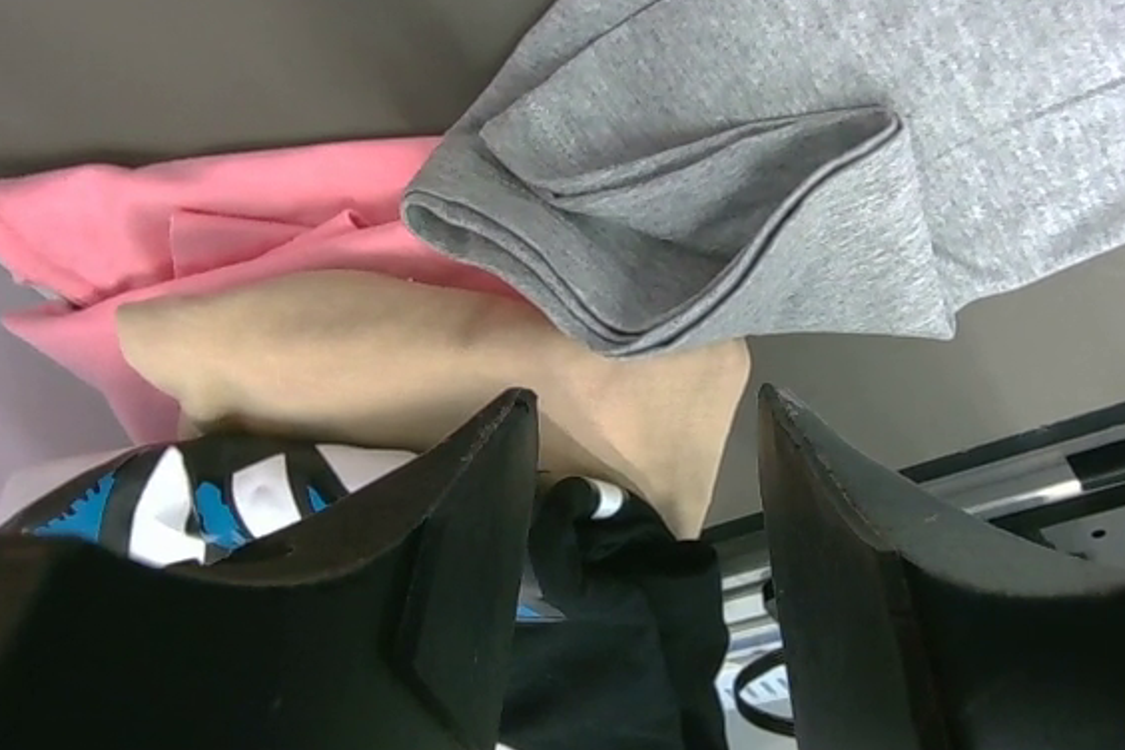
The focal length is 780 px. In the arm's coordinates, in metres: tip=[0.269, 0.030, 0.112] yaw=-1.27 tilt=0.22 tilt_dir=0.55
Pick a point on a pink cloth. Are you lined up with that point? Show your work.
Pink cloth: pixel (106, 236)
Going straight down, the gripper lands at: (661, 204)
Offset right in the image ≈ -0.169 m
Offset up in the image ≈ -0.020 m
Image right, in the arm's axes = (cos(yaw), sin(yaw)) = (cos(-1.27), sin(-1.27)) = (0.296, -0.955)
Image up, in the arm's axes = (-sin(yaw), cos(yaw)) = (0.955, 0.296)
Move = offset right * image right + offset up * image up = -0.169 * (0.296, -0.955) + (-0.020) * (0.955, 0.296) = (-0.069, 0.155) m
Goal = tip + move = (0.269, 0.030) + (-0.069, 0.155) = (0.200, 0.185) m
Length of the move = sqrt((-0.069)^2 + 0.155^2) = 0.170 m
Lined up (within 0.02 m)? 0.170 >= 0.02, so no
